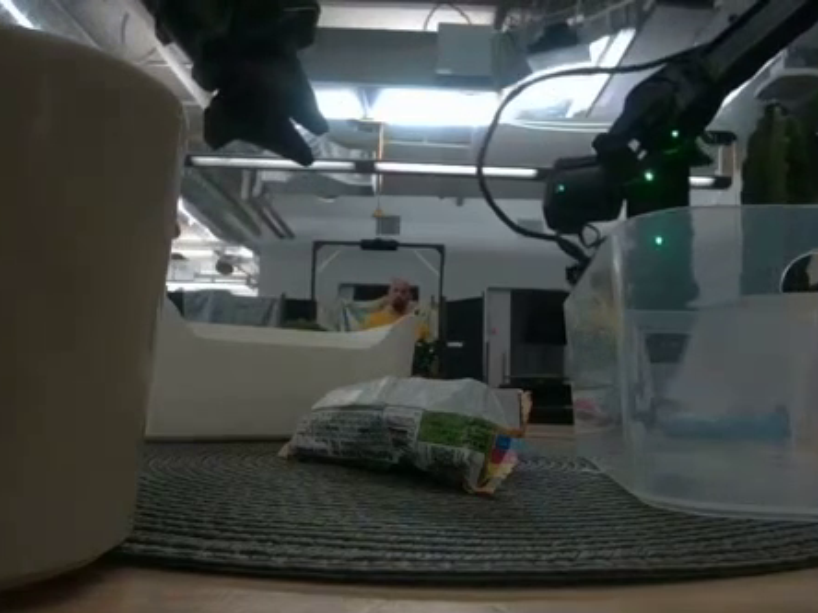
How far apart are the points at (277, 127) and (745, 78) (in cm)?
41.7
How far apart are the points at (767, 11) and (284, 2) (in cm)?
40.0
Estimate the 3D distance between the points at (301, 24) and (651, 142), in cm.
32.8
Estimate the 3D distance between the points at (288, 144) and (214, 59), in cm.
7.8
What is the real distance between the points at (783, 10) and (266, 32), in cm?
42.3
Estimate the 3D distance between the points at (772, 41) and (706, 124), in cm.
8.2
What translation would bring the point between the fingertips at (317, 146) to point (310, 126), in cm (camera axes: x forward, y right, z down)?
-2.6, 0.0, -0.6
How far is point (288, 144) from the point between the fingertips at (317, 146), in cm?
3.1
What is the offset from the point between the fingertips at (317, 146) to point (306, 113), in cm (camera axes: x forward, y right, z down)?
-2.7, -0.3, -1.5
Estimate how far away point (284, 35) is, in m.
0.418
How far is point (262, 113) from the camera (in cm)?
47.2
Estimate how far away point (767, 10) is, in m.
0.509
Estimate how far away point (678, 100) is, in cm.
53.3
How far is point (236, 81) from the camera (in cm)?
46.6
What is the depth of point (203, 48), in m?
0.420
